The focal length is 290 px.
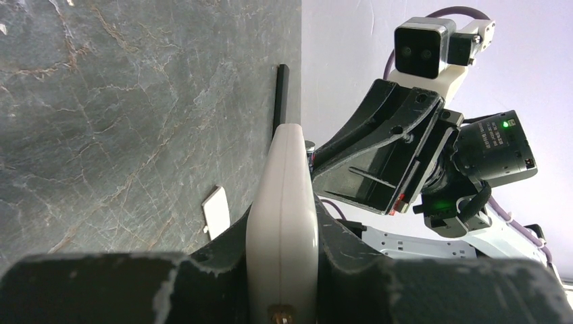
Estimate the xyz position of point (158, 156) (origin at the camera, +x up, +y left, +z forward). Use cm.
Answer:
(0.4, 8.3, 18.2)

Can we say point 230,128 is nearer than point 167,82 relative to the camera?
No

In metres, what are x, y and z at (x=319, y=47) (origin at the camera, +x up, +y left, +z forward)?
(0.278, -0.069, 0.702)

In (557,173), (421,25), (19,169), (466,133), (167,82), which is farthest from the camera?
(557,173)

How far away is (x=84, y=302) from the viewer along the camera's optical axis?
3.1 cm

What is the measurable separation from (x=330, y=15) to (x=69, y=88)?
0.663 metres

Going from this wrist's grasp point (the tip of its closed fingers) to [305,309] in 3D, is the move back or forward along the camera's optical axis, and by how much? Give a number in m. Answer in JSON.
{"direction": "back", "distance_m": 0.074}

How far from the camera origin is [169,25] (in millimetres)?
185

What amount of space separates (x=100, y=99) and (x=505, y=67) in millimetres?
791

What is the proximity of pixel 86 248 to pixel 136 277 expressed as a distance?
130 millimetres

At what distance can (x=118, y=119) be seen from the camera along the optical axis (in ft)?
0.486

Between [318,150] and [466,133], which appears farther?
[466,133]

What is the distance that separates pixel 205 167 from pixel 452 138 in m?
0.218

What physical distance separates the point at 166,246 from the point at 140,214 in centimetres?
3.9

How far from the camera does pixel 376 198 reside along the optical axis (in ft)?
0.752

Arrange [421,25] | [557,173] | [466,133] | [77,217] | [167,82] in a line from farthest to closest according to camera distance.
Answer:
[557,173] → [466,133] → [421,25] → [167,82] → [77,217]

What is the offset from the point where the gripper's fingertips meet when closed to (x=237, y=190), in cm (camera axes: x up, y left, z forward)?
(-1.1, 5.7, 17.4)

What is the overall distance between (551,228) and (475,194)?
0.664 meters

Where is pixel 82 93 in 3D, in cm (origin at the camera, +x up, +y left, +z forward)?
(3.1, 9.2, 12.7)

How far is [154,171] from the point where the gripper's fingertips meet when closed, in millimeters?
89

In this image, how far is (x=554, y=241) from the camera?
76.1 cm

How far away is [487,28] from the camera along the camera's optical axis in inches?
9.06

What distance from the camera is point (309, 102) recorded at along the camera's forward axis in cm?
75.1

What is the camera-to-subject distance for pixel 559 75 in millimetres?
635

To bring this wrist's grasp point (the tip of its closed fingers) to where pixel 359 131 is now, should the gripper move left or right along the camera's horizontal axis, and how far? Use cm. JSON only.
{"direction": "right", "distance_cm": 5.4}

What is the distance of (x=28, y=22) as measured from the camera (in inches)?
4.11

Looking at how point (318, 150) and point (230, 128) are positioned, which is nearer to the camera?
point (318, 150)
